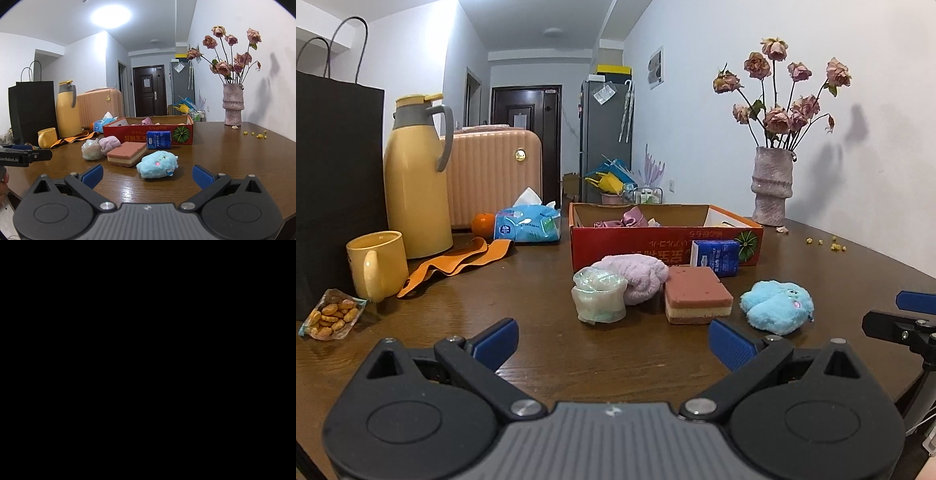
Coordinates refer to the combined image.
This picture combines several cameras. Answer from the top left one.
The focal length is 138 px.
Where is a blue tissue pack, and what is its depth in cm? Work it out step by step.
Position in the image: (159, 139)
Edge pixels: (146, 140), (171, 140)
Apparent span = 171 - 146 = 25 px
True span ≈ 7.5 cm
Depth = focal length * true span / apparent span = 138 * 7.5 / 25 = 41.4 cm
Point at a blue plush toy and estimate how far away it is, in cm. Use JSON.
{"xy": [157, 164], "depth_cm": 26.0}
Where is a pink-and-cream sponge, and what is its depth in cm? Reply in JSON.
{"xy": [127, 154], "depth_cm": 32.0}
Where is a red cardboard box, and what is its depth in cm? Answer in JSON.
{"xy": [129, 135], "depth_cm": 47.8}
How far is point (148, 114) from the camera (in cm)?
505.2
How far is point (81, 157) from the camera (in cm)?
39.3
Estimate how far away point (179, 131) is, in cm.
43.5
